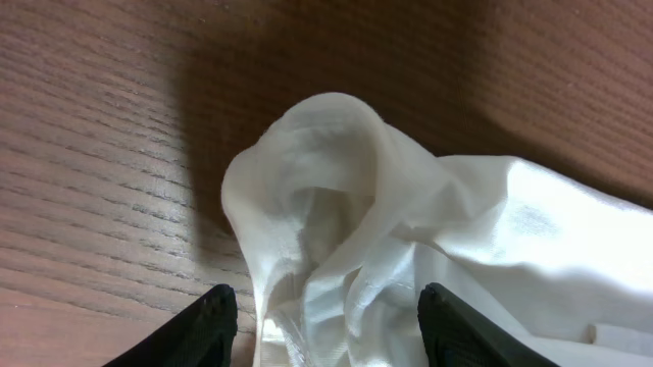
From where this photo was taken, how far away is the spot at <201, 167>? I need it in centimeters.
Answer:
approximately 10.1 centimeters
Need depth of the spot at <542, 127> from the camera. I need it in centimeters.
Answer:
approximately 11.4 centimeters
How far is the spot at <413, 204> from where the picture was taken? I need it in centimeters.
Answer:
approximately 10.8 centimeters
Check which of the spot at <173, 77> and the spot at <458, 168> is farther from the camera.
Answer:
the spot at <458, 168>
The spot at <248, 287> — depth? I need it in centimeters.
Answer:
approximately 11.9 centimeters
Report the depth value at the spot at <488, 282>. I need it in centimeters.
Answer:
approximately 12.9 centimeters
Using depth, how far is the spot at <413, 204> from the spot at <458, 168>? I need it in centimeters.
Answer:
approximately 2.0 centimeters
